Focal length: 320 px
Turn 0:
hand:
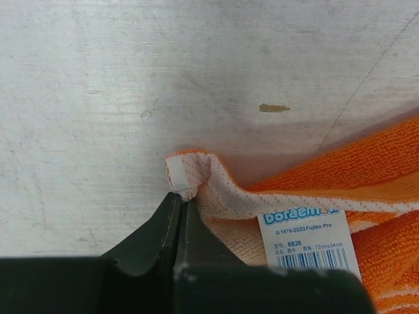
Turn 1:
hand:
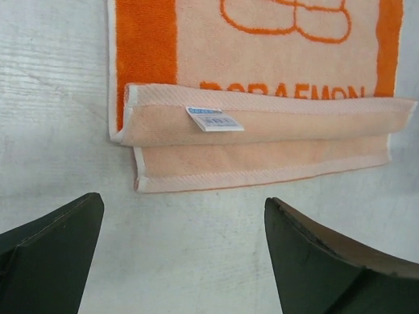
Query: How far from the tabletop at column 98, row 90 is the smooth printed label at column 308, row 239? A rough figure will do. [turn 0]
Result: Around 11 centimeters.
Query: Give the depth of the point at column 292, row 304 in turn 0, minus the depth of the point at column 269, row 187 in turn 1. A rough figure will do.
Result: -31 centimeters.
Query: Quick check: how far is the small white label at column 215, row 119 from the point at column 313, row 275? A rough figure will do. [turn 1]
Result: Around 18 centimeters.
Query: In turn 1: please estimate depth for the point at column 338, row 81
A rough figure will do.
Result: Around 35 centimeters.
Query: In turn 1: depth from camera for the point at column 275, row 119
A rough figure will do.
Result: Around 30 centimeters.
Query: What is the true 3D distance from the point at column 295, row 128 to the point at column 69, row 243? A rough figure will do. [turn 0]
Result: Around 14 centimeters.
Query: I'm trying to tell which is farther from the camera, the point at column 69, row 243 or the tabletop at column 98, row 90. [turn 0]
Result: The point at column 69, row 243.
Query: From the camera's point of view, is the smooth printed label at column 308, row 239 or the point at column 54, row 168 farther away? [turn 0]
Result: The point at column 54, row 168.
